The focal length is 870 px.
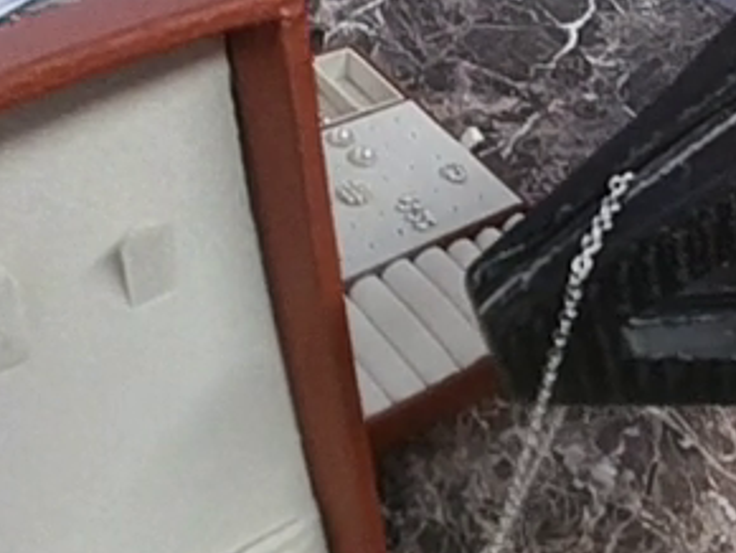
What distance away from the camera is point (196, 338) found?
0.473 feet

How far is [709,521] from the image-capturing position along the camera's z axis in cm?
30.1

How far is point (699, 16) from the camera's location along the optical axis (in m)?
0.570

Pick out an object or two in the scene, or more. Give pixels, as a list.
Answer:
- thin silver chain (526,460)

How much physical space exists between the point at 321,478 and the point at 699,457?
208 mm

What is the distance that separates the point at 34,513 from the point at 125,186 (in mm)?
59

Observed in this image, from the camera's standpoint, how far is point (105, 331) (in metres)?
0.133

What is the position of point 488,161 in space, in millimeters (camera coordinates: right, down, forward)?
(60, -59, 438)

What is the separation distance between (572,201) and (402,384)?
0.219 meters

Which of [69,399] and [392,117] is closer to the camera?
[69,399]

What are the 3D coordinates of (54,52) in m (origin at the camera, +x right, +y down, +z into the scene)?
(-0.036, -0.027, 0.095)

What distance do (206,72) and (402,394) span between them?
20.4cm

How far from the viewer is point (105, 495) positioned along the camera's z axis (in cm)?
14.6

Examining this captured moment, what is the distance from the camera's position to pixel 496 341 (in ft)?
0.326

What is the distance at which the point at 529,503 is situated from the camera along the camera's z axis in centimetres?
30.5

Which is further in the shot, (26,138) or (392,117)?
(392,117)

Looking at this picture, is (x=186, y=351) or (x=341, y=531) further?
(x=341, y=531)

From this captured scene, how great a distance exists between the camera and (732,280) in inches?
4.30
